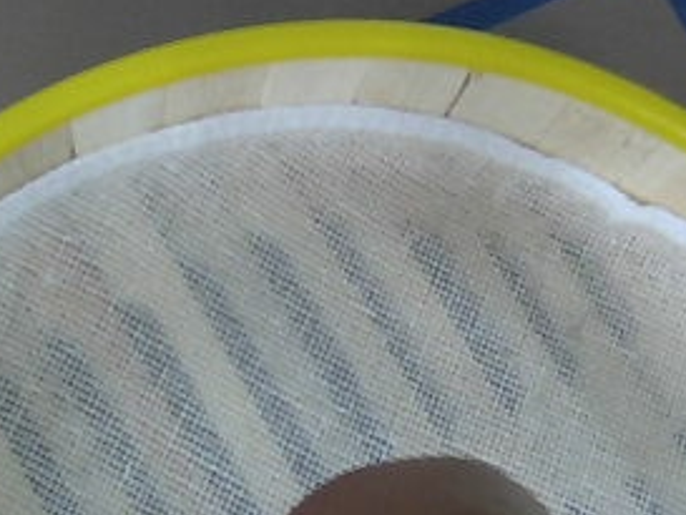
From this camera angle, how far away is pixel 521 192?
224 millimetres

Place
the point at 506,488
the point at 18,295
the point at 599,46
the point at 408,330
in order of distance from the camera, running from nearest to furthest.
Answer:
1. the point at 506,488
2. the point at 18,295
3. the point at 408,330
4. the point at 599,46

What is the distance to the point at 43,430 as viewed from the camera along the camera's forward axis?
194 mm

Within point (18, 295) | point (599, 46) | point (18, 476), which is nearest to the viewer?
point (18, 476)

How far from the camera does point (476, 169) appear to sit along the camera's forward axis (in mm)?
223

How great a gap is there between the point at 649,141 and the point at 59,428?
0.116 meters

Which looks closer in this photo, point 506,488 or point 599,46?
point 506,488

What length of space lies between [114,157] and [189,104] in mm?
16

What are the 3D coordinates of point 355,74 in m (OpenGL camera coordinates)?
(0.002, 0.032, -0.208)

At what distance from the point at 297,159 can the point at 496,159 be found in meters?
0.038

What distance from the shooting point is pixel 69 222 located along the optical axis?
204mm

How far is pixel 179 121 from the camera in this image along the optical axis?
208 mm

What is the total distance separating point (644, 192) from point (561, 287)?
0.076ft

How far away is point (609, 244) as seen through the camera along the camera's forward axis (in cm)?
22.5

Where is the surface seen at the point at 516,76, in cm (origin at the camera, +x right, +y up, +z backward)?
(3.0, 3.1, -20.8)

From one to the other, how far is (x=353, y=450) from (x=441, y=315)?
31 millimetres

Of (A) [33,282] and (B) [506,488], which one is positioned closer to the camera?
(B) [506,488]

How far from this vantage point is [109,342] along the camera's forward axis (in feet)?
0.686

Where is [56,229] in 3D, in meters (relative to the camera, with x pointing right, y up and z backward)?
(-0.050, 0.005, -0.204)

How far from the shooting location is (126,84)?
0.644ft

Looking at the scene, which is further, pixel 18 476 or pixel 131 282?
pixel 131 282

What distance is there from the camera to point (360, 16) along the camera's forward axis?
339 millimetres
